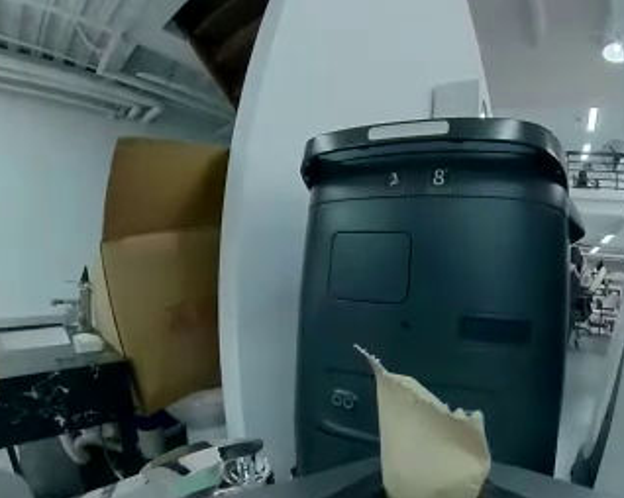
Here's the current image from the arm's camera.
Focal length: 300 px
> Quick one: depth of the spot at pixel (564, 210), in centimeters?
38.4
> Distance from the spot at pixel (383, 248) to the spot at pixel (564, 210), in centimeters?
32.7
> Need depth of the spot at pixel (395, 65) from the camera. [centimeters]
125.8
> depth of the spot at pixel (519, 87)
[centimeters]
438.8
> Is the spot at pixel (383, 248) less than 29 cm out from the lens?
No
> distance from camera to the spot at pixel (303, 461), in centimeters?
57.1
